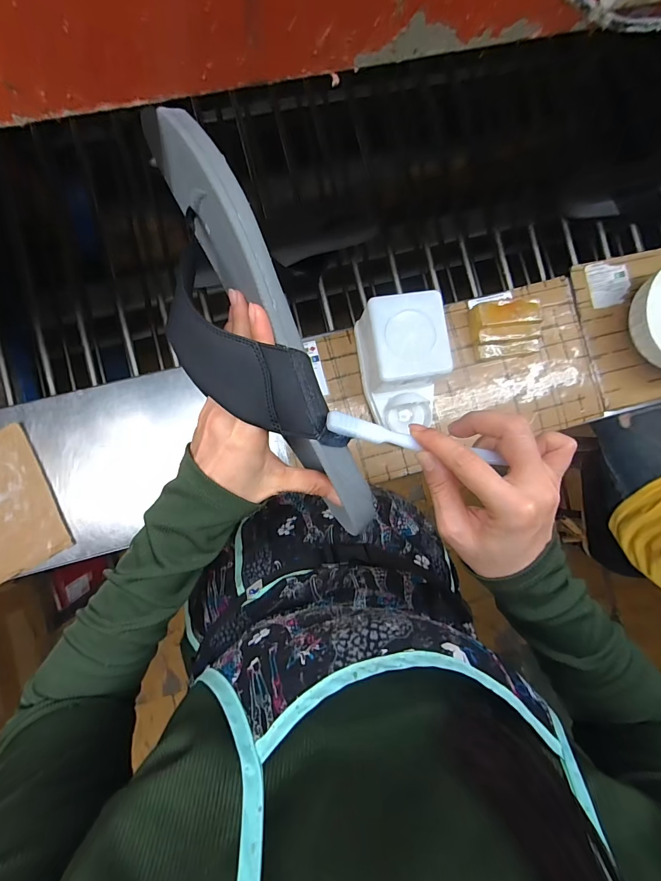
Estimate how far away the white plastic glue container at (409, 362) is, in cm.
50.6
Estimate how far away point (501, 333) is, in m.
0.538
